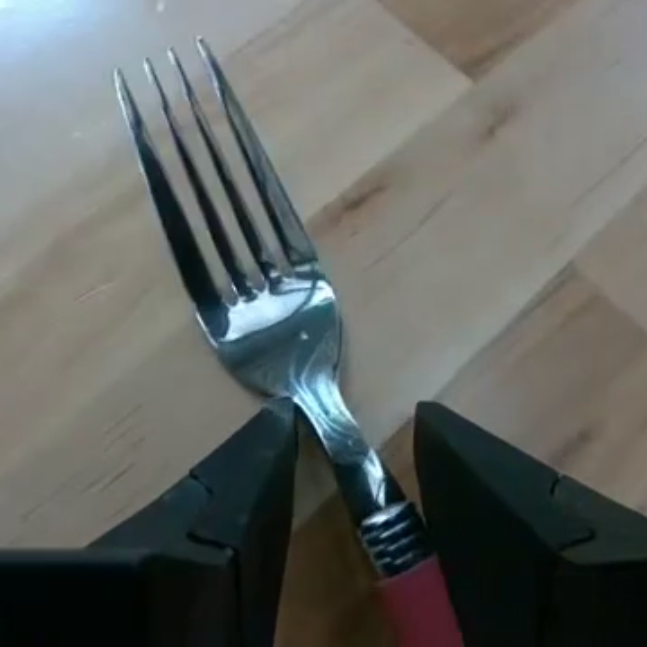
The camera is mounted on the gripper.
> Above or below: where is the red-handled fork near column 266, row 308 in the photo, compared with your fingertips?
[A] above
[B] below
A
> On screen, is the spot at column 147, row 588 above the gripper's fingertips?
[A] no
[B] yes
A
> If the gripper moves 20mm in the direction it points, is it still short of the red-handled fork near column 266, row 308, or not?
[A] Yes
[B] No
B
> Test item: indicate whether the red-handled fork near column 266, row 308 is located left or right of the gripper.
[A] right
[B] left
B
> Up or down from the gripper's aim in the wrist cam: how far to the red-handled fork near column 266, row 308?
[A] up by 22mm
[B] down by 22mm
A
